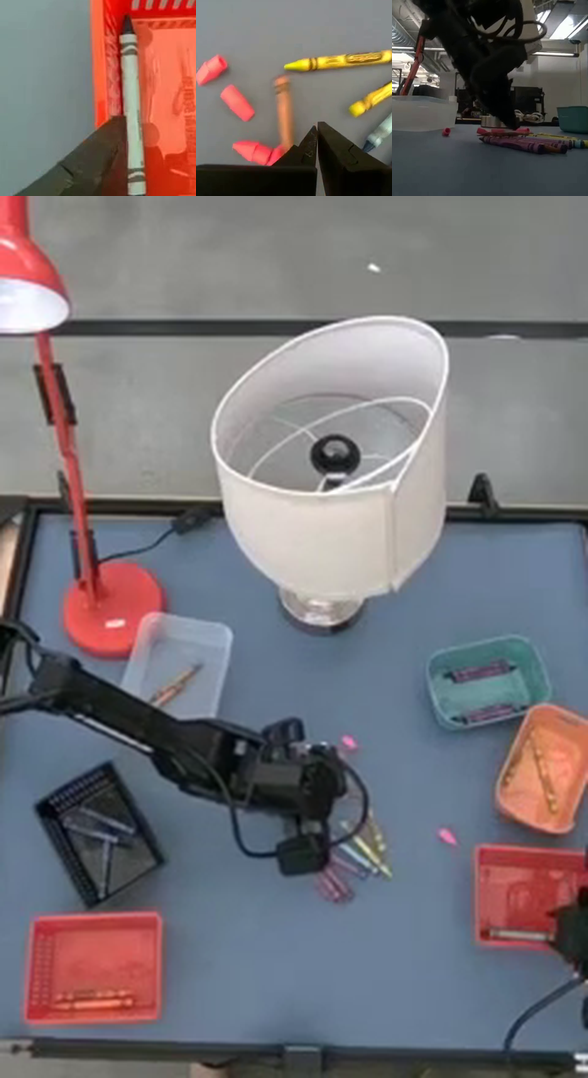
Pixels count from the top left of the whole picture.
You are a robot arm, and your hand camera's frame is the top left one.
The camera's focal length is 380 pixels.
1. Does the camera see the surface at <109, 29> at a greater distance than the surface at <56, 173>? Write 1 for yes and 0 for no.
1
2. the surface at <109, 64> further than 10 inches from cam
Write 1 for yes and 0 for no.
0
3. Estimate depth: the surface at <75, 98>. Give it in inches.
7.6
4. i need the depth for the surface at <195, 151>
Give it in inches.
7.5
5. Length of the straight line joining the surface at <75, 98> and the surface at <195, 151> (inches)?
2.6
